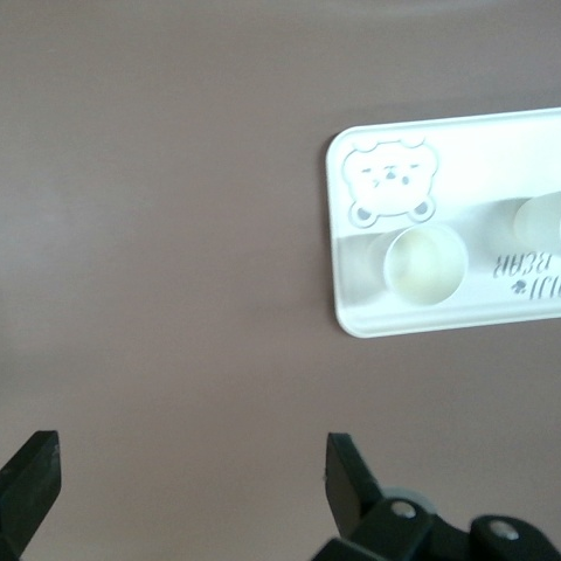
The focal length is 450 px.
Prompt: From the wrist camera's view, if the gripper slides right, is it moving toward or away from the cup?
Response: Toward.

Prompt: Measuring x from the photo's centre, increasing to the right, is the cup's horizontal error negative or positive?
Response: Positive.

